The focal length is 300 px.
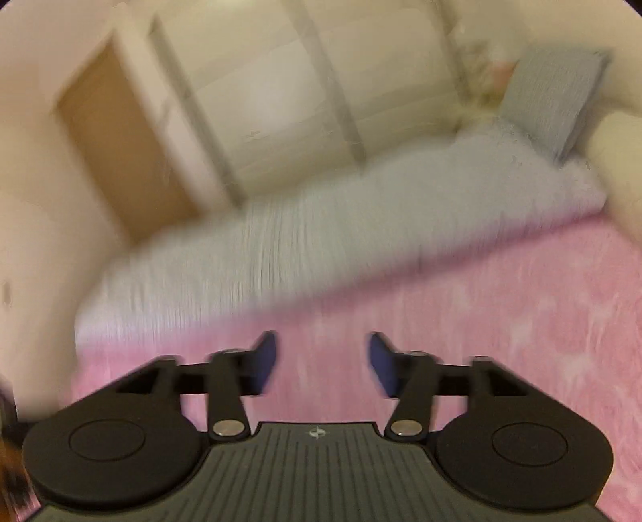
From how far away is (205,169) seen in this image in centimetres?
186.8

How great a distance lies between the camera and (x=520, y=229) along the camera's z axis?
1.917 feet

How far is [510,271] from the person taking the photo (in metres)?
0.562

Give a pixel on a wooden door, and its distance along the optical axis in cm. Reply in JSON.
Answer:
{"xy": [116, 149], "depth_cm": 175.1}

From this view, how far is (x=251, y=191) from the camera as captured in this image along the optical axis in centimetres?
196.7

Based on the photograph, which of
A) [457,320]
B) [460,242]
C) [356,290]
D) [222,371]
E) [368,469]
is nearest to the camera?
[368,469]

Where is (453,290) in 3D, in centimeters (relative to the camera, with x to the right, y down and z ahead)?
(29.0, 3.5, 60.3)

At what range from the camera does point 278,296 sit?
0.730 meters

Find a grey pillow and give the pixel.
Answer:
(550, 96)

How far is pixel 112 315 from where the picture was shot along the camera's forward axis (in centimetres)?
93.6

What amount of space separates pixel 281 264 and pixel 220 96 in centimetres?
146.0

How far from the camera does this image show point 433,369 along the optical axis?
84mm

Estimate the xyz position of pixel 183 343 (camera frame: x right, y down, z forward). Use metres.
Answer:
(-0.415, 0.212, 0.841)

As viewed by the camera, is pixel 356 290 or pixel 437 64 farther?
pixel 437 64

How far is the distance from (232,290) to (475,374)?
75.6cm

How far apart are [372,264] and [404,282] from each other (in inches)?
3.61

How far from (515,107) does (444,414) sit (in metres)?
0.873

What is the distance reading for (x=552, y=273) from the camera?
498mm

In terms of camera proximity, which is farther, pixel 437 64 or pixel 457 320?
pixel 437 64
